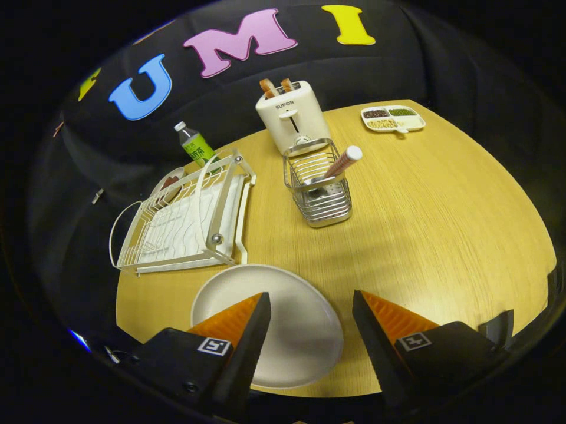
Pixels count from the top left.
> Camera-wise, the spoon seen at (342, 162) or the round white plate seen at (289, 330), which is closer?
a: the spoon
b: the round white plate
a
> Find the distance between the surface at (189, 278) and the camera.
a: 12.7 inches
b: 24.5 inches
a
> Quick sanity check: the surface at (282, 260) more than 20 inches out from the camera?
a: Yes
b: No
b
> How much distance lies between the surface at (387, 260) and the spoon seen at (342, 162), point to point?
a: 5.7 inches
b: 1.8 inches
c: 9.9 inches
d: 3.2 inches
a
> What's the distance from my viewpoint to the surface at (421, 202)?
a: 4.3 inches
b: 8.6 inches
b
